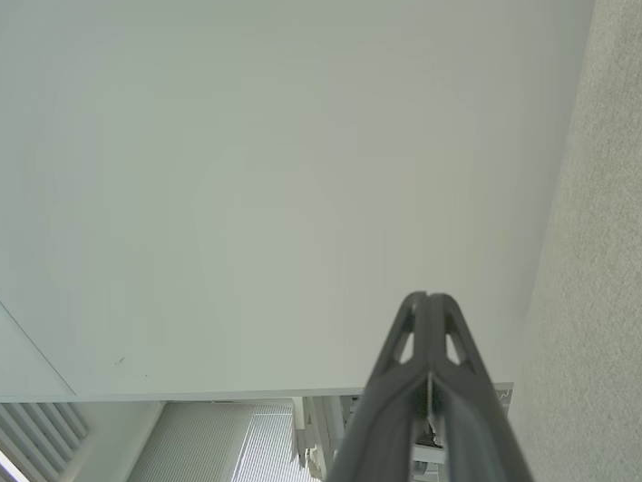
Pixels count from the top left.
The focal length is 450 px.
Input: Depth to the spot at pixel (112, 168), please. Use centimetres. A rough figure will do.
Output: approximately 70 cm
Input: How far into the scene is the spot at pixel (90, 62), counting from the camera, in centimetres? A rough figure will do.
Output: approximately 61 cm
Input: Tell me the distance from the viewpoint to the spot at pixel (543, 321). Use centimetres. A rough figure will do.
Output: approximately 37 cm
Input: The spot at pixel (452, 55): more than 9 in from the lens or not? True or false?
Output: true
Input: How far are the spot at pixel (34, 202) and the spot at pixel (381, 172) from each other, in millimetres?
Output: approximately 516 mm
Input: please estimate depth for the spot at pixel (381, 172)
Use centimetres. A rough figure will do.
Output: approximately 64 cm
